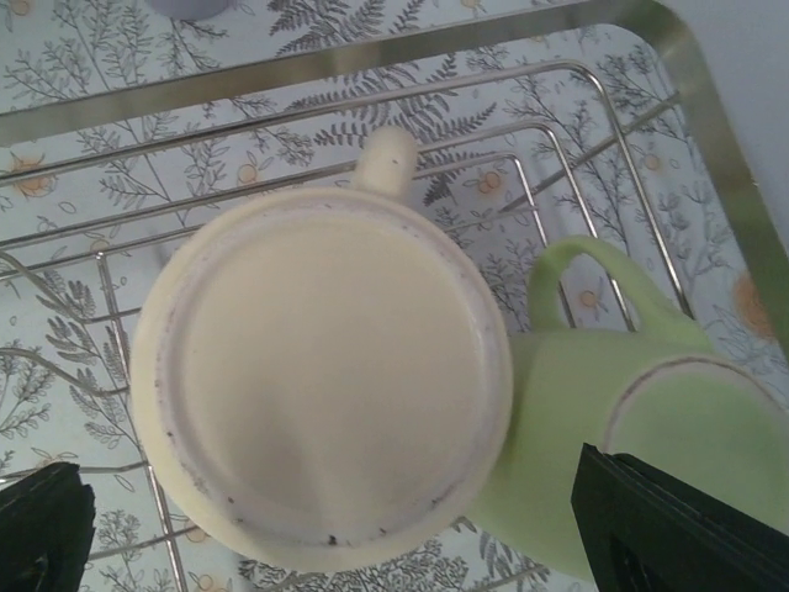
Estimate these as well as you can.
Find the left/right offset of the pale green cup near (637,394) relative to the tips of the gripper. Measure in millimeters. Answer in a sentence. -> The horizontal offset in the image from the tool tip to the pale green cup near (637,394) is 72 millimeters to the right.
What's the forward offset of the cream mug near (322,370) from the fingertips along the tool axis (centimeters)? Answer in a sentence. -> The remaining forward travel before the fingers are even with the cream mug near (322,370) is 4.4 centimeters.
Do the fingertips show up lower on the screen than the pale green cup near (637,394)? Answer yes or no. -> Yes.
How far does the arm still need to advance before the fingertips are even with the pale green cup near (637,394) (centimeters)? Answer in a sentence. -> The forward distance from the fingertips along the gripper's pointing direction to the pale green cup near (637,394) is 3.7 centimeters.
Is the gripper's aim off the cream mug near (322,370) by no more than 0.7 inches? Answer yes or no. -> Yes.
